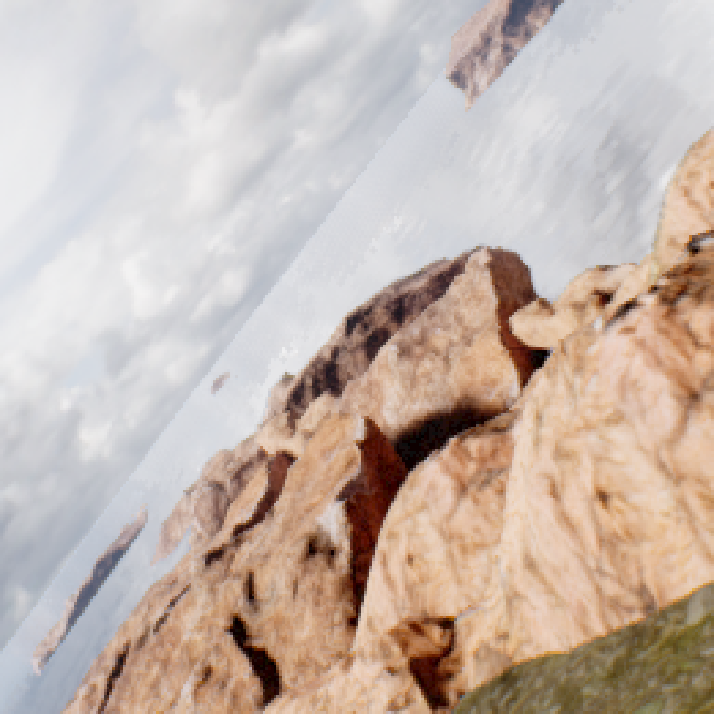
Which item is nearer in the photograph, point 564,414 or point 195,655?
point 564,414

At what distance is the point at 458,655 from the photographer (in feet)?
106

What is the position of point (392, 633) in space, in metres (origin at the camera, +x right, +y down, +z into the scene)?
(1.04, 9.32, 33.70)

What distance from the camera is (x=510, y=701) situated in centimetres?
2708

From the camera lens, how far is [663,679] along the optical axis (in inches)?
848

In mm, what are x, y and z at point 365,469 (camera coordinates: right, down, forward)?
(274, 7032, 62441)

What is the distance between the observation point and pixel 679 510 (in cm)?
2446

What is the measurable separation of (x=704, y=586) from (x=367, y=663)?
45.3 feet

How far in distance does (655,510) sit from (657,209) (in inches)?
2329

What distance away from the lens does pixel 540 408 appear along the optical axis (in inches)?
1134

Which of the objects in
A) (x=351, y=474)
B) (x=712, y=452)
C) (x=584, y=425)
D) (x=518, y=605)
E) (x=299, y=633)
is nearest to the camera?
(x=712, y=452)

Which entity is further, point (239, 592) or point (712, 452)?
point (239, 592)

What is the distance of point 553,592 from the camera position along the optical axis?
27.7m

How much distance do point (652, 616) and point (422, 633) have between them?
1084 cm

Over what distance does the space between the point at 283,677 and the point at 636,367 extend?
3601 centimetres

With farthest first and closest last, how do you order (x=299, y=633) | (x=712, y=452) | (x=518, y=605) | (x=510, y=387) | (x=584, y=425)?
(x=510, y=387)
(x=299, y=633)
(x=518, y=605)
(x=584, y=425)
(x=712, y=452)

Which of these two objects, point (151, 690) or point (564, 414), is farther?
point (151, 690)

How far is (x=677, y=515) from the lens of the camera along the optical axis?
2451 centimetres

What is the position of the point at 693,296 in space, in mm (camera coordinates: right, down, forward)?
(9122, -1890, 25261)

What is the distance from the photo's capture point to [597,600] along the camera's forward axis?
26094mm

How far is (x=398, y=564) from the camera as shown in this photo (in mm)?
40286

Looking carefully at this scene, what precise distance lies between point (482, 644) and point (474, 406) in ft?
152

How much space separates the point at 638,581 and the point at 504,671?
6395 mm
